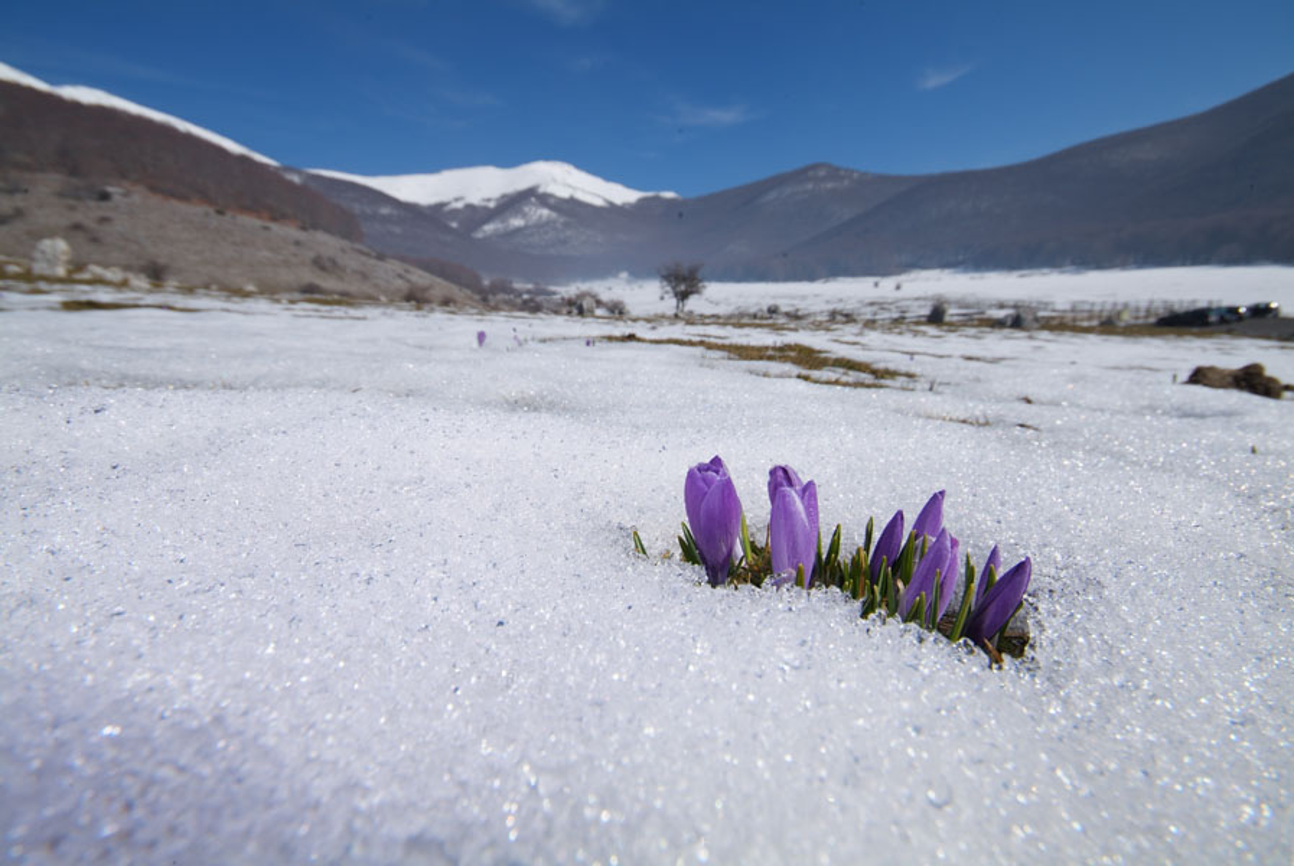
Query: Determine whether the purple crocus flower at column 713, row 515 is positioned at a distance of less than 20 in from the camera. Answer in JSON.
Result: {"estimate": true}
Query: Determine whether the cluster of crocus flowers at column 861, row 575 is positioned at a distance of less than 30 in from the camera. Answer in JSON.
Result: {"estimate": true}
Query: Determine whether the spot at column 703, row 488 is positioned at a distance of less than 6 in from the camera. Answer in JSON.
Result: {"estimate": false}
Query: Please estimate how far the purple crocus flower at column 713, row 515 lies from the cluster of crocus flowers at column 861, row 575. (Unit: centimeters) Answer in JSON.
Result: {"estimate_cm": 6.8}
